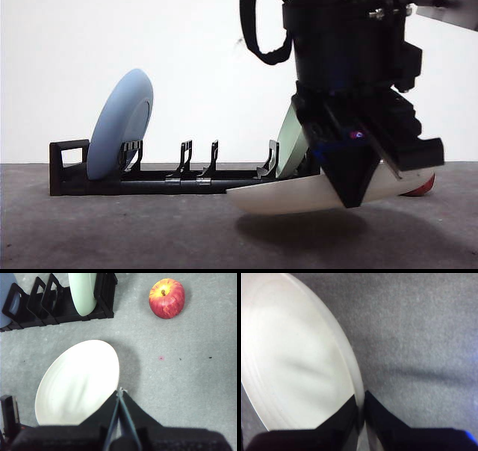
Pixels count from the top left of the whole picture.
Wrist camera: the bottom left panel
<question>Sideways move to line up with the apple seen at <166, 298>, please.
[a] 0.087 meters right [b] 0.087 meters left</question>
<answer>a</answer>
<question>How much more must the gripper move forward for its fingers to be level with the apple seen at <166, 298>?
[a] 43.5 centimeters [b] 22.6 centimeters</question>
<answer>b</answer>
